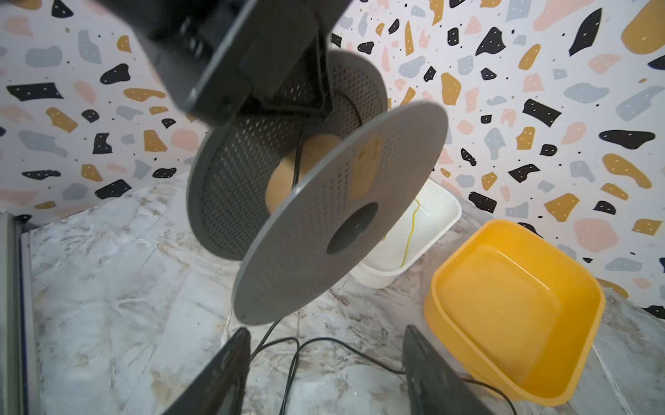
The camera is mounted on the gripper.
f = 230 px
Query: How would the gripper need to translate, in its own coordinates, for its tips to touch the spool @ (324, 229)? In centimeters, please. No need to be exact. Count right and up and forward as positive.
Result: (0, 1, 5)
